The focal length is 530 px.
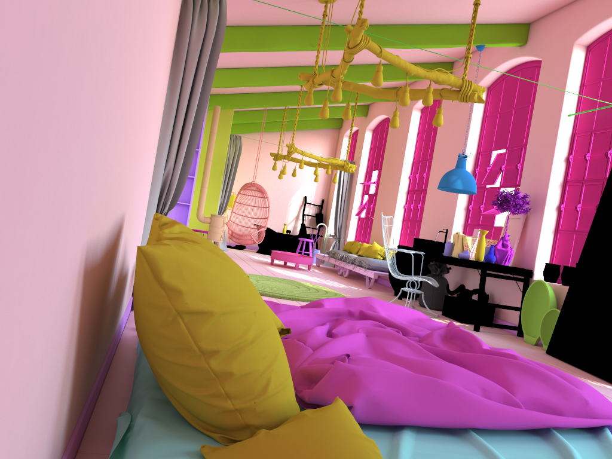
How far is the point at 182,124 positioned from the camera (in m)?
4.51

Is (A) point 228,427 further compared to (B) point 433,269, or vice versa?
(B) point 433,269

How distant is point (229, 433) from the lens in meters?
1.55

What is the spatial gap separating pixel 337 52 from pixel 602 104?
3670mm

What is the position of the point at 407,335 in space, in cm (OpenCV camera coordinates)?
(54, 53, 283)

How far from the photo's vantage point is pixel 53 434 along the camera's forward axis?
4.19 feet

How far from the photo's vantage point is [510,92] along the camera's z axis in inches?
308

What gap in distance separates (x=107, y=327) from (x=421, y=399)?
4.53ft

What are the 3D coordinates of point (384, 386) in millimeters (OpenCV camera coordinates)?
(269, 515, 1812)

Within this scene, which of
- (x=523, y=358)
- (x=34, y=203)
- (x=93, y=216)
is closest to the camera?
(x=34, y=203)

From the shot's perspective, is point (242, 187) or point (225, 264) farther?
point (242, 187)

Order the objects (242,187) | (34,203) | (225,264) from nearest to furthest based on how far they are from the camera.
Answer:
1. (34,203)
2. (225,264)
3. (242,187)

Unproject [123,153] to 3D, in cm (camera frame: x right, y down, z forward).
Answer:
(-63, -28, 182)

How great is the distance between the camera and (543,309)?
6.06 meters

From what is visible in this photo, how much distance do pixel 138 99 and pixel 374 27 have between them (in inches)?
210

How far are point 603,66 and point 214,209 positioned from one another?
7.60 metres

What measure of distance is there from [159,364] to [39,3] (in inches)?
44.2

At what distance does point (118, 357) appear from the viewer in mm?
2893

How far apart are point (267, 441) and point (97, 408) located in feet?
3.60

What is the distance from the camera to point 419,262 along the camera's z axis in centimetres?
848

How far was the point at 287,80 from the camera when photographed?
8505 millimetres

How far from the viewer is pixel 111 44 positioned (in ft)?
3.90

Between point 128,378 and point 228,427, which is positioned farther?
point 128,378
